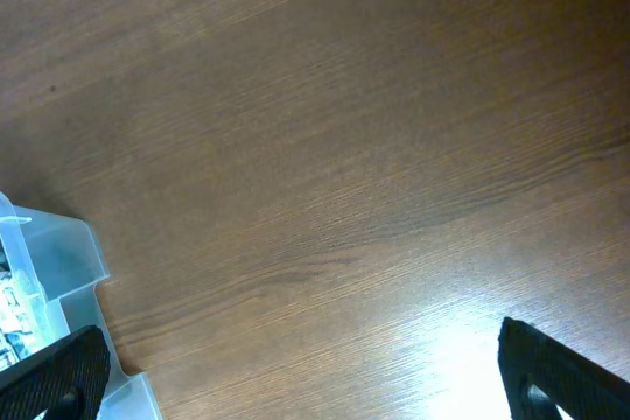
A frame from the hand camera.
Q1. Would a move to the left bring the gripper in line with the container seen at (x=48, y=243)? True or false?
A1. True.

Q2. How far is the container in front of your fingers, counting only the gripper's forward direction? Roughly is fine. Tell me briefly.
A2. 0.19 m.

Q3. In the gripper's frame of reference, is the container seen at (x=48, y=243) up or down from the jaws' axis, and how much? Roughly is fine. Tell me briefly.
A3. Shift 0.08 m down.

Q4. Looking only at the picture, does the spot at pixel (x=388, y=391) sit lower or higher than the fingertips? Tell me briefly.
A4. The spot at pixel (x=388, y=391) is lower in the picture.

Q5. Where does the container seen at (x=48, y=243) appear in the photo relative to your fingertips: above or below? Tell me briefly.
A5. The container seen at (x=48, y=243) appears above the fingertips in the photo.

